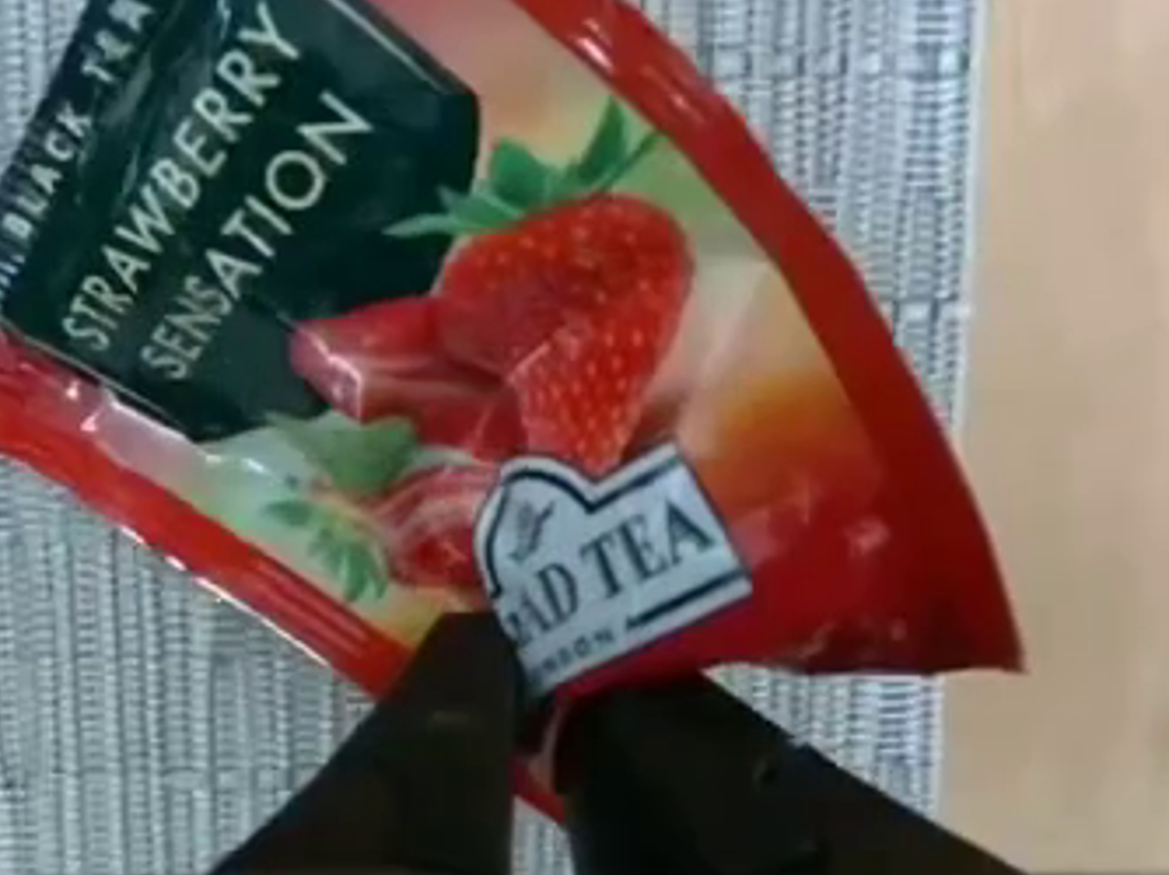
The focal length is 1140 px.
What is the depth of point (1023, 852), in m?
0.115
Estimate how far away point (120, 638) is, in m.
0.107
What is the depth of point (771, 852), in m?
0.061
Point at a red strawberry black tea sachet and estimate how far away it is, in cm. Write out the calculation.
Location: (404, 309)
Endpoints: (66, 49), (1008, 621)
Apparent size = sqrt((1008 - 66)^2 + (621 - 49)^2) = 1102 px
Real size ≈ 8.8 cm
Depth = focal length * real size / apparent size = 1140 * 8.8 / 1102 = 9.1 cm
